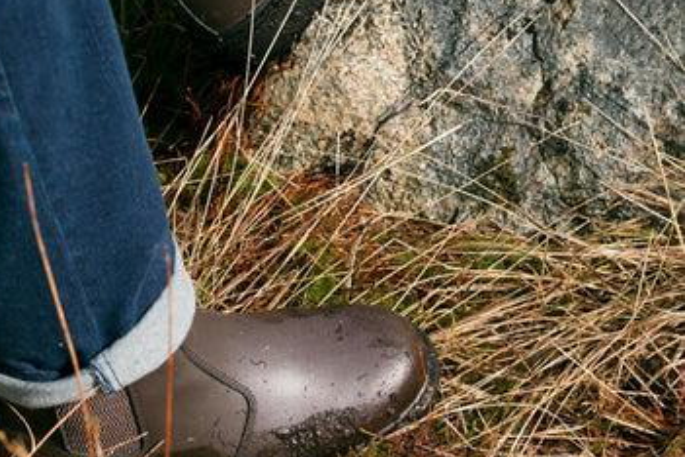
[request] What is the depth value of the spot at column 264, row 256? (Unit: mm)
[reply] 1175
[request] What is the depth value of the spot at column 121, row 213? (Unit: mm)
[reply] 836
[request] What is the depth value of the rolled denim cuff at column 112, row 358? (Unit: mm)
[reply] 872
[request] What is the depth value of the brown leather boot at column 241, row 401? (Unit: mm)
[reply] 994
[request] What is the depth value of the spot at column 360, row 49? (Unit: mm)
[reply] 1253
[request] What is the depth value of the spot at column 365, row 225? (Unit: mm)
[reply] 1220
